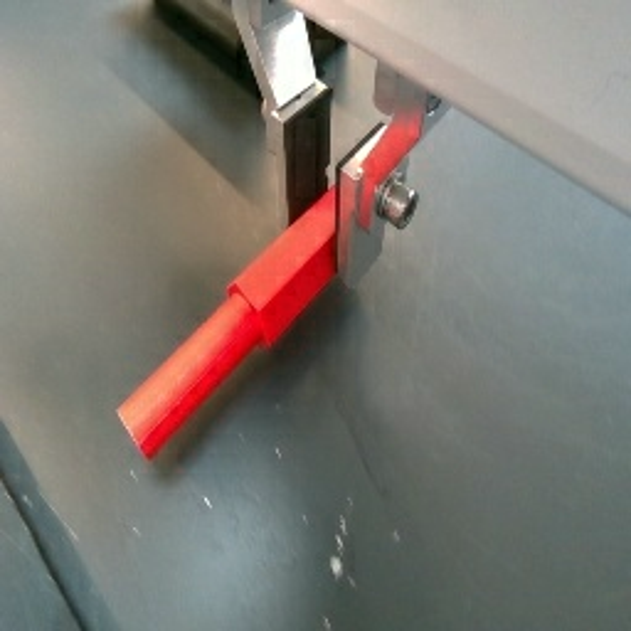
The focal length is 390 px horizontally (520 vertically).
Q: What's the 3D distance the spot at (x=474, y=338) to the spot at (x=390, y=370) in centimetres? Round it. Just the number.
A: 4
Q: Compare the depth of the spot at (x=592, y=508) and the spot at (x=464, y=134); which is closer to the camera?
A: spot at (x=592, y=508)
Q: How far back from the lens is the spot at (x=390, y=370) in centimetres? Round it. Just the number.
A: 15
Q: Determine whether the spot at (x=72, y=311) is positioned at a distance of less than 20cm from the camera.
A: yes
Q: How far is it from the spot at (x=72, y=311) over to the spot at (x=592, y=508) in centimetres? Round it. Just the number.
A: 20
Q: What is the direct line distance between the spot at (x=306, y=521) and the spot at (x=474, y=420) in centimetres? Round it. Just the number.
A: 7
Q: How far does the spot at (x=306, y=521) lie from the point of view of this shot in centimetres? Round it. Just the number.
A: 12
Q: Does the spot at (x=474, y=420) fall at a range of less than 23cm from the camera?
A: yes
